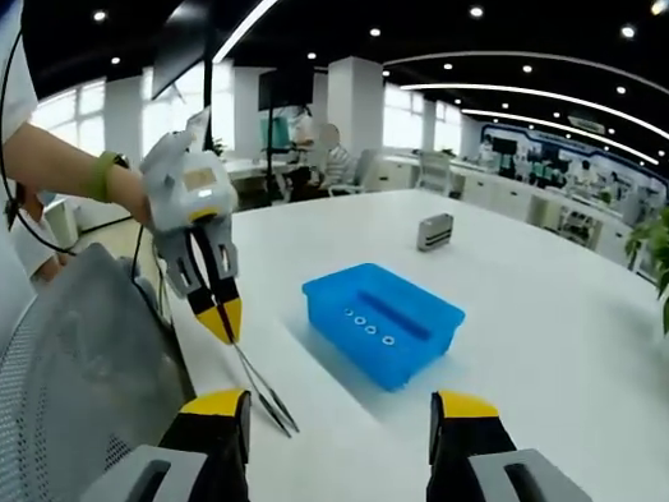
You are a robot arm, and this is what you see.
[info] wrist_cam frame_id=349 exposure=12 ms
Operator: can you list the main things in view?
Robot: blue bin, tweezers, small grey block, white table, chairs, plant, another gripper, people
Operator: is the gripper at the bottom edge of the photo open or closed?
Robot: it's open
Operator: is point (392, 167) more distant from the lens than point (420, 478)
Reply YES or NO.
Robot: YES
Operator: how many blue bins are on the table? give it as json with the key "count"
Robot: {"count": 1}
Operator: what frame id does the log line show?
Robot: the log line shows frame id 349.
